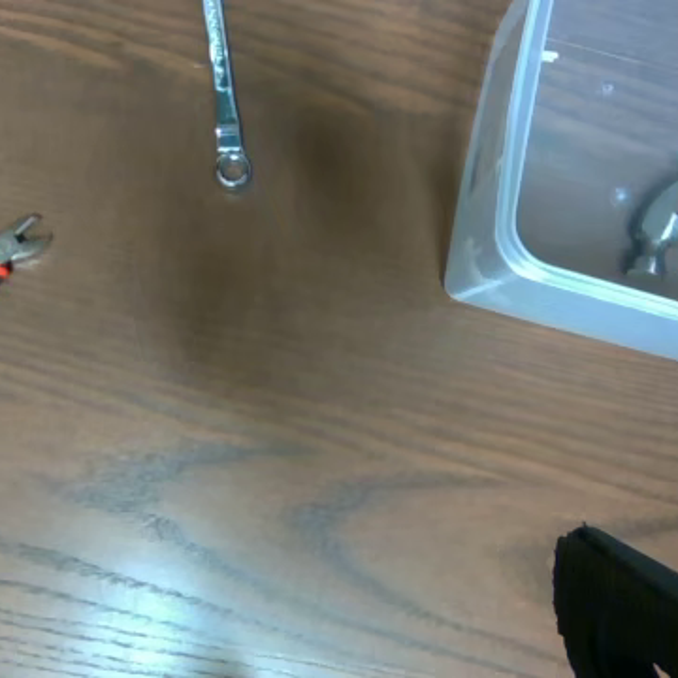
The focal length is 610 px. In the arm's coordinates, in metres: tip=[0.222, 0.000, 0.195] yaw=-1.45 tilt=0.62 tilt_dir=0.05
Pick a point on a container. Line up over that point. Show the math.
Container: at (650, 91)
Going straight down, the gripper lands at: (230, 478)
Error right in the image ≈ 0.228 m
Error up in the image ≈ 0.213 m
Image right, in the arm's axes = (cos(yaw), sin(yaw)) = (cos(-1.45), sin(-1.45)) = (0.121, -0.993)
Image up, in the arm's axes = (-sin(yaw), cos(yaw)) = (0.993, 0.121)
Move = error right × image right + error up × image up = 0.228 × (0.121, -0.993) + 0.213 × (0.993, 0.121) = (0.239, -0.201) m
New position = tip + move = (0.222, 0.000) + (0.239, -0.201) = (0.461, -0.201) m
Distance to move = √(0.239² + (-0.201)²) = 0.312 m
Lined up before moving (within 0.02 m)? 0.312 ≥ 0.02, so no
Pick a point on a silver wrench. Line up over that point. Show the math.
Silver wrench: at (230, 153)
Going straight down, the gripper lands at: (230, 478)
Error right in the image ≈ -0.004 m
Error up in the image ≈ 0.166 m
Image right, in the arm's axes = (cos(yaw), sin(yaw)) = (cos(-1.45), sin(-1.45)) = (0.121, -0.993)
Image up, in the arm's axes = (-sin(yaw), cos(yaw)) = (0.993, 0.121)
Move = error right × image right + error up × image up = -0.004 × (0.121, -0.993) + 0.166 × (0.993, 0.121) = (0.164, 0.024) m
New position = tip + move = (0.222, 0.000) + (0.164, 0.024) = (0.386, 0.024) m
Distance to move = √(0.164² + 0.024²) = 0.166 m
Lined up before moving (within 0.02 m)? 0.166 ≥ 0.02, so no
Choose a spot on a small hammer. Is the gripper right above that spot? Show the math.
Small hammer: at (661, 228)
Going straight down, the gripper lands at: (230, 478)
Error right in the image ≈ 0.218 m
Error up in the image ≈ 0.129 m
Image right, in the arm's axes = (cos(yaw), sin(yaw)) = (cos(-1.45), sin(-1.45)) = (0.121, -0.993)
Image up, in the arm's axes = (-sin(yaw), cos(yaw)) = (0.993, 0.121)
Move = error right × image right + error up × image up = 0.218 × (0.121, -0.993) + 0.129 × (0.993, 0.121) = (0.154, -0.201) m
New position = tip + move = (0.222, 0.000) + (0.154, -0.201) = (0.376, -0.201) m
Distance to move = √(0.154² + (-0.201)²) = 0.253 m
Lined up (within 0.02 m)? 0.253 ≥ 0.02, so no
